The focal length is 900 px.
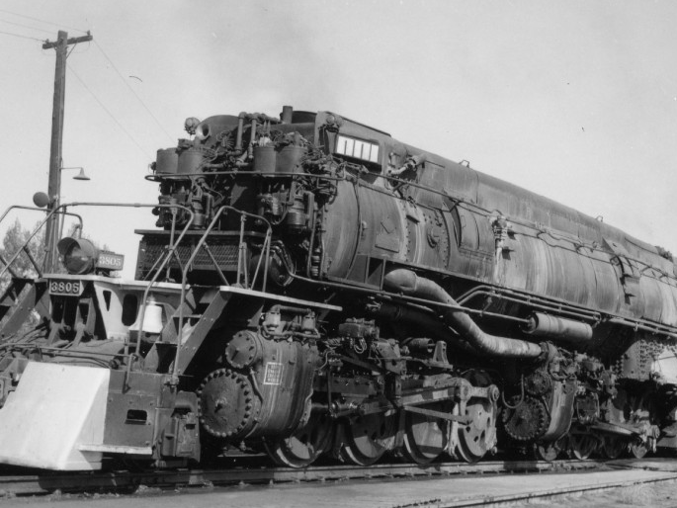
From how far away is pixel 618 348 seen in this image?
683 inches

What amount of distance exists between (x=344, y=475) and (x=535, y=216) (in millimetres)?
6387

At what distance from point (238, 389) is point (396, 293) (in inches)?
108

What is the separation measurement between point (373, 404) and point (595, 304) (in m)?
5.96

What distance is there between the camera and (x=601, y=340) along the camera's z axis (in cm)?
1670

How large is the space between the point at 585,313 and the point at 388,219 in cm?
563

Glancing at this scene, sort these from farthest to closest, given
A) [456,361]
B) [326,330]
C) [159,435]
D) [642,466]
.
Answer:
[642,466]
[456,361]
[326,330]
[159,435]

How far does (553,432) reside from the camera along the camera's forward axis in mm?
14614

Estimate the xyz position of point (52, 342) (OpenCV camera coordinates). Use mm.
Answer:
(-3063, 950, 9746)

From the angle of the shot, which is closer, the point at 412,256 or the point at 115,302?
the point at 115,302

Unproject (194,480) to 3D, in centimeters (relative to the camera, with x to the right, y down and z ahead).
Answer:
(-159, 250, 994)

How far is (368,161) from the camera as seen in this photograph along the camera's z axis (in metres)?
11.7

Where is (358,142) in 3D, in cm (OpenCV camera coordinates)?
(25, -142, 1153)

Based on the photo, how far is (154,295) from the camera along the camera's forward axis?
32.5 ft

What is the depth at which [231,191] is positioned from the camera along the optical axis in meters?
11.0

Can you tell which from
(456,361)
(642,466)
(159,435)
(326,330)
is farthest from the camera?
(642,466)

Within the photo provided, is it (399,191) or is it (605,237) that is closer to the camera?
(399,191)

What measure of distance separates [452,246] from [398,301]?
1.34 metres

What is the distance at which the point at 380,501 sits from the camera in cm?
927

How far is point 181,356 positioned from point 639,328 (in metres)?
10.8

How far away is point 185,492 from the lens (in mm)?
9403

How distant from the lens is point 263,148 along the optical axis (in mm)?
10670
